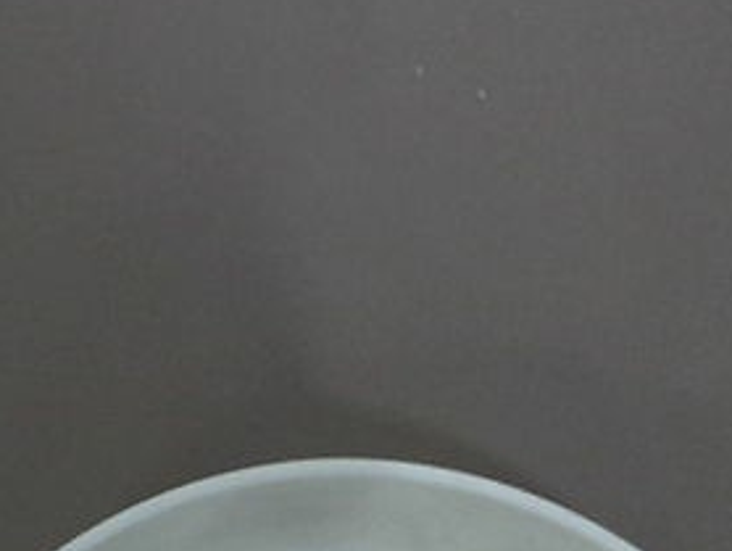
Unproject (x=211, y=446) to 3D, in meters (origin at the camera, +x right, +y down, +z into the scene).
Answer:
(-0.035, 0.039, 0.279)

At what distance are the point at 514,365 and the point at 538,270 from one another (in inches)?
0.87

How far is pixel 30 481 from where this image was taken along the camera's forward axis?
0.28 metres

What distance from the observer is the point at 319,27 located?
286 mm

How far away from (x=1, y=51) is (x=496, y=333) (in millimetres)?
135

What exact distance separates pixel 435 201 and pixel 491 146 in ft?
0.06

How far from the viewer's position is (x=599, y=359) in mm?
283

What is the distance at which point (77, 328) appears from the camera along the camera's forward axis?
28.0 cm

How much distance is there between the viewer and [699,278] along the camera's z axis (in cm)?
28.4

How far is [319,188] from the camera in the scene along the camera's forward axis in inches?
11.15

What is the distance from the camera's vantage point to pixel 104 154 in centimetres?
28.3

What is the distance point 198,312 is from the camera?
0.921 feet

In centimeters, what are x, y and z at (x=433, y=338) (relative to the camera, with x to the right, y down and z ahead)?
(1.5, 1.4, 28.2)

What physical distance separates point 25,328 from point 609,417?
13.5 centimetres

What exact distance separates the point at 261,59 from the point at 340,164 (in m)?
0.03

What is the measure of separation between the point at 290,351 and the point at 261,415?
1.6 centimetres

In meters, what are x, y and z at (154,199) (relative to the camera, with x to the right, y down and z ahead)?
(-0.050, -0.018, 0.282)

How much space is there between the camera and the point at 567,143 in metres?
0.28
